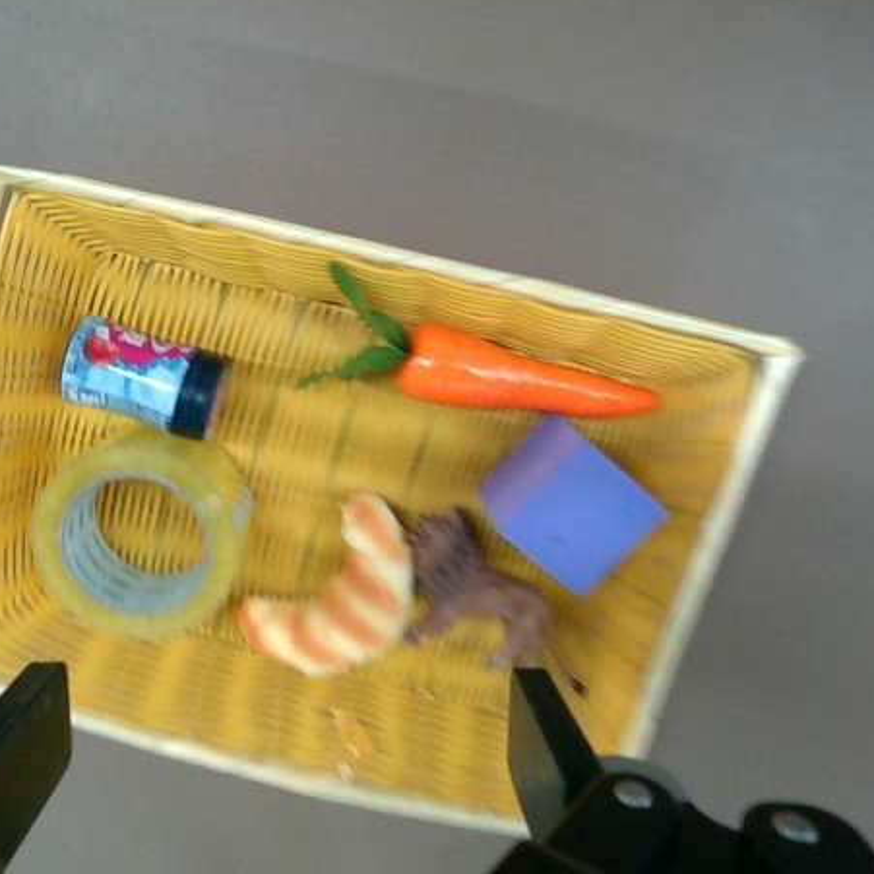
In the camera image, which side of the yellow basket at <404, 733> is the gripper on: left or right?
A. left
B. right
A. left
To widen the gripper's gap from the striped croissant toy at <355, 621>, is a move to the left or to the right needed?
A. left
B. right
A. left
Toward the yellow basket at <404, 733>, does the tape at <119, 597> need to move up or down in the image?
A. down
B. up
A. down
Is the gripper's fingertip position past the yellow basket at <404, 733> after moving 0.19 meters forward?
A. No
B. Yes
A. No
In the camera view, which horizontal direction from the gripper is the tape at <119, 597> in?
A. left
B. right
A. left
